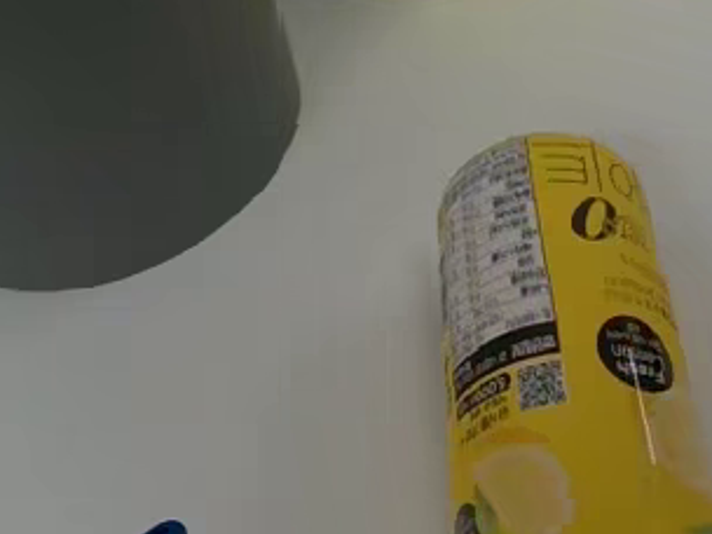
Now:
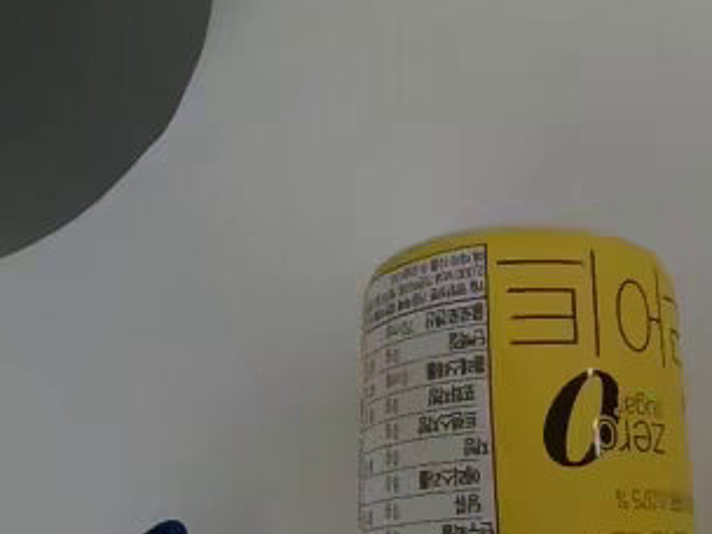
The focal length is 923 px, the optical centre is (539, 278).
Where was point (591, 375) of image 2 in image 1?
[598, 199]
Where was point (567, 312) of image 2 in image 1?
[580, 168]
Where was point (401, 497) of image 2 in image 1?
[480, 273]
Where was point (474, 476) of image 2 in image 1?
[528, 247]
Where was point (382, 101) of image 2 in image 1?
[429, 153]
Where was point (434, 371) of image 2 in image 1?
[497, 202]
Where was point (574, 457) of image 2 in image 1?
[592, 235]
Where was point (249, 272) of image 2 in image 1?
[335, 257]
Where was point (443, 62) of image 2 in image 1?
[472, 128]
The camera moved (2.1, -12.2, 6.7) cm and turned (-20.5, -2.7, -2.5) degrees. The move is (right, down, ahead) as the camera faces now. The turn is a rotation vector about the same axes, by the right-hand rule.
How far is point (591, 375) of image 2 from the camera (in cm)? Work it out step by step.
Same point in image 1: (598, 199)
Lens distortion: small
Corrected for the turn = (598, 199) rotated by (20.5, 2.7, 2.5) degrees = (662, -157)
Shift in y = -157 - 375 = -532 px
Pixels from centre = -157 - 278 = -435 px
Depth = (focal length · move down - pixels from centre · move ahead) / shift = (923 · (-12.2) - (-435) · 6.7) / (-532) = (-11260.6 - (-2914.5)) / (-532) = -8346.1 / (-532) = 15.7 cm
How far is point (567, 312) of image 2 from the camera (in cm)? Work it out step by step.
Same point in image 1: (580, 168)
Lens distortion: small
Corrected for the turn = (580, 168) rotated by (20.5, 2.7, 2.5) degrees = (645, -196)
Shift in y = -196 - 312 = -508 px
Pixels from centre = -196 - 278 = -474 px
Depth = (focal length · move down - pixels from centre · move ahead) / shift = (923 · (-12.2) - (-474) · 6.7) / (-508) = (-11260.6 - (-3175.8)) / (-508) = -8084.8 / (-508) = 15.9 cm
